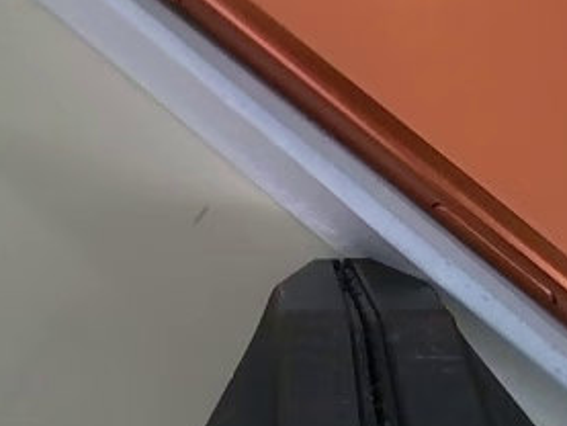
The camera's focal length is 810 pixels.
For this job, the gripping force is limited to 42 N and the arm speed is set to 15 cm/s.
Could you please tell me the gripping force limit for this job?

42 N

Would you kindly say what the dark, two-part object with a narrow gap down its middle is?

A pair of gripper jaws

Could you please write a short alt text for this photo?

Close-up of dark gripper jaws beside a pale edge, with an orange surface in the upper right.

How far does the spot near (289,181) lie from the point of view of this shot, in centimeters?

9.4

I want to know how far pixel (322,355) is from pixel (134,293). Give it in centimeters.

3.3

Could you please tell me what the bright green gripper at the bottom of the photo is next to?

The gripper is actually black rather than green, and it is next to a pale, whitish edge.

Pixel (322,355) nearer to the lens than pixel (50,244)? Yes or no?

Yes.

